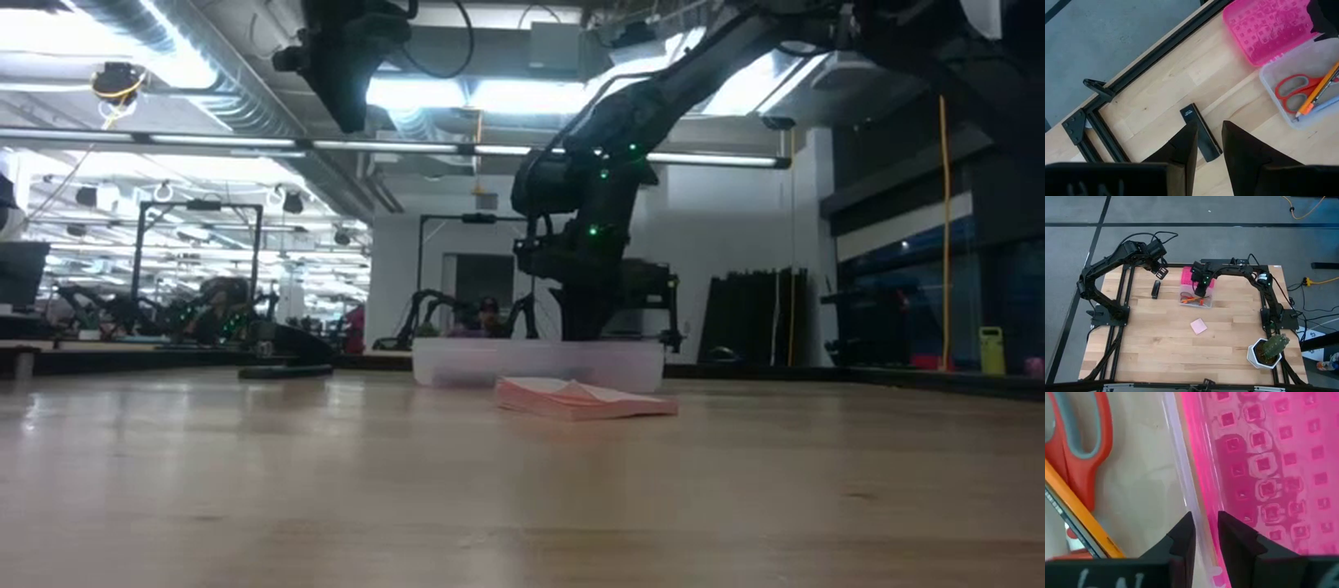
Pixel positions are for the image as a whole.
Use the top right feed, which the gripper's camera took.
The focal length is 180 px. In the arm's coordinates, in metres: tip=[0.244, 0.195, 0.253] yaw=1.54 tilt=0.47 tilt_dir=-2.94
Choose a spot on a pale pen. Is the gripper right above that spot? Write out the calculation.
Pale pen: pixel (1335, 99)
Spot straight below the gripper: (1214, 122)
Offset right in the image ≈ 0.239 m
Offset up in the image ≈ 0.044 m
Image right, in the arm's axes = (cos(yaw), sin(yaw)) = (cos(1.54), sin(1.54)) = (0.031, 1.000)
Image up, in the arm's axes = (-sin(yaw), cos(yaw)) = (-1.000, 0.031)
Move = offset right × image right + offset up × image up = 0.239 × (0.031, 1.000) + 0.044 × (-1.000, 0.031) = (-0.037, 0.240) m
Target = tip + move = (0.244, 0.195) + (-0.037, 0.240) = (0.207, 0.435) m
Distance to move = √((-0.037)² + 0.240²) = 0.243 m
Lined up (within 0.02 m)? 0.243 ≥ 0.02, so no
